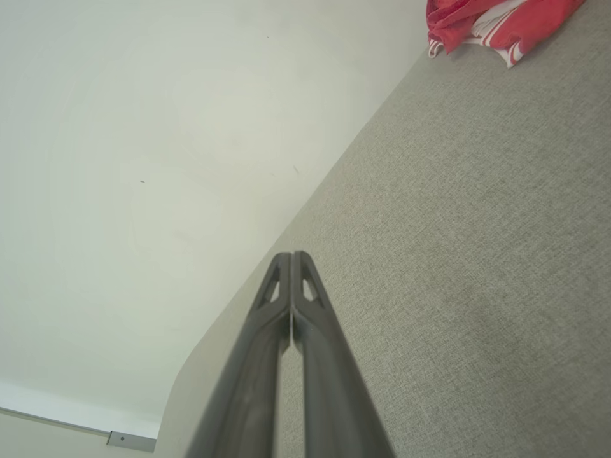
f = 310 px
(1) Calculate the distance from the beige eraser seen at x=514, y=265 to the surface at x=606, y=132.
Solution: not in this picture
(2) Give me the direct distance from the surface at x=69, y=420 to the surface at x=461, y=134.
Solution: 144.2 cm
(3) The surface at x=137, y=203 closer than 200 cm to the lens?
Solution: yes
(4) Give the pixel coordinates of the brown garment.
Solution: no brown garment in this image
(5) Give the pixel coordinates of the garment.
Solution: x=494, y=22
